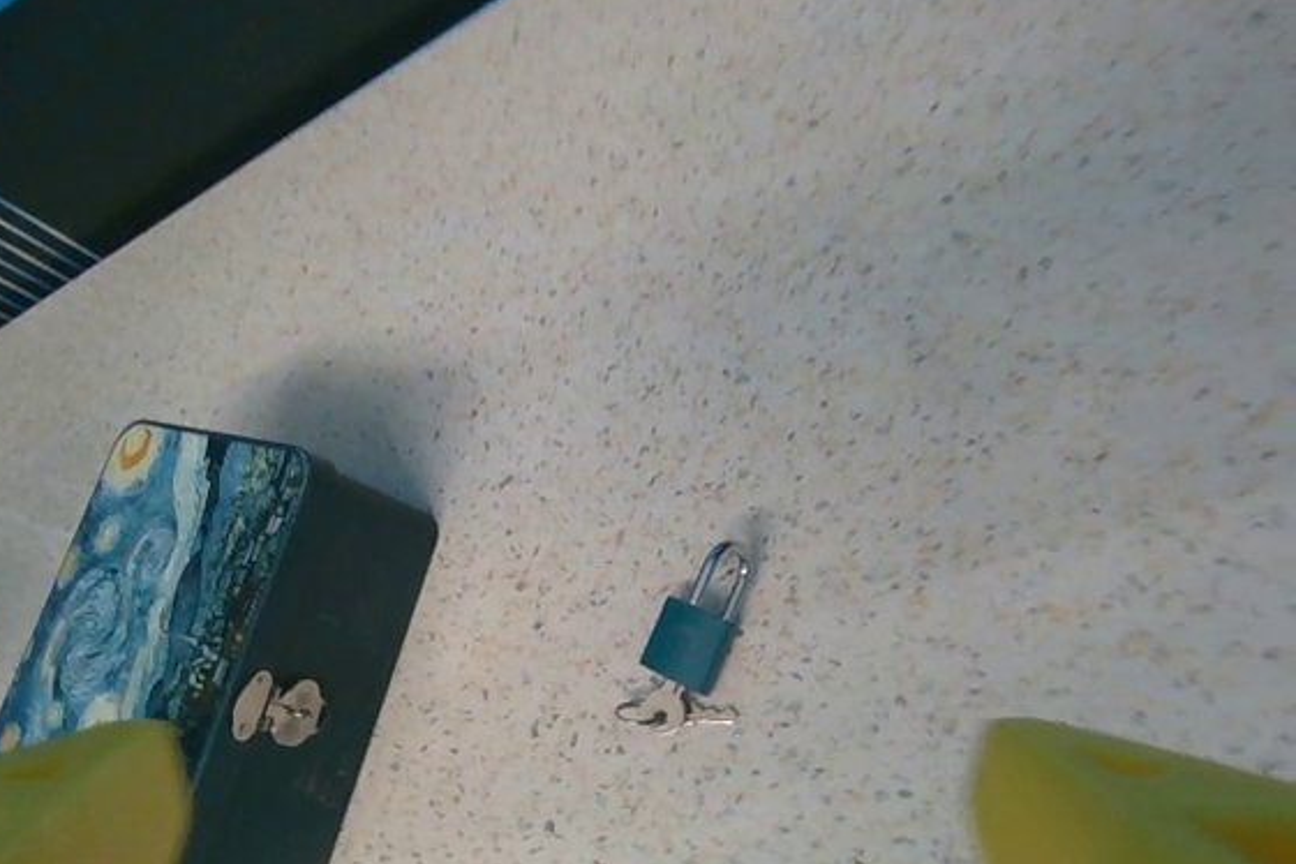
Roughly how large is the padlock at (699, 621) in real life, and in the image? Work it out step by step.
True size ≈ 4.8 cm
Edge pixels: (674, 680), (732, 544)
Size in the image = √((732 - 674)² + (680 - 544)²) = 148 px
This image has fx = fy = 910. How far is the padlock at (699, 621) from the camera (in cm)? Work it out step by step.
Distance = focal length × true size / size in the image = 910 × 4.8 / 148 = 29.5 cm
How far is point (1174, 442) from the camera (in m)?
0.242
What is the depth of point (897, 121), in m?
0.326
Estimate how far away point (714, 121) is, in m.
0.373
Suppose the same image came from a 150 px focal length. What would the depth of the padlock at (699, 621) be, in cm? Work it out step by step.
Distance = focal length × true size / size in the image = 150 × 4.8 / 148 = 4.9 cm
